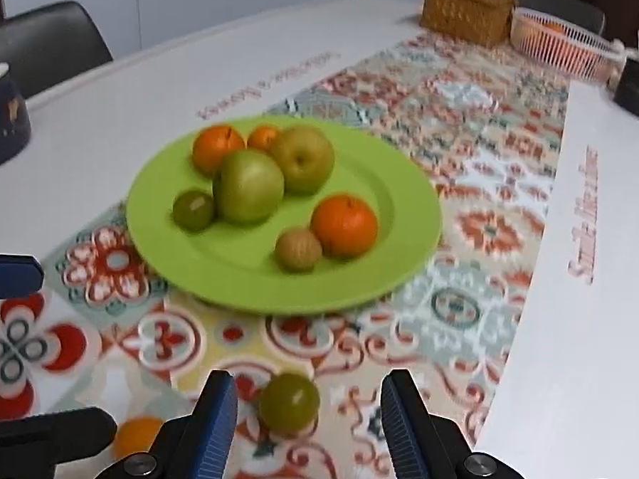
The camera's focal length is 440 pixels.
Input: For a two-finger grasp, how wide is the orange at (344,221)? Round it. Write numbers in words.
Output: Four centimetres.
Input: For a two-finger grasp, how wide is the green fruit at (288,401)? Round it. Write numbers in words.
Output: Three centimetres.
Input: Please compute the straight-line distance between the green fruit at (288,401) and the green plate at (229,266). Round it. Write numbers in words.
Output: Ten centimetres.
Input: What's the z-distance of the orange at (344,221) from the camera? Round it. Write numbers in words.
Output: Twenty-six centimetres.
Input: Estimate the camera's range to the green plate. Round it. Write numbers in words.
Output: Twenty-six centimetres.
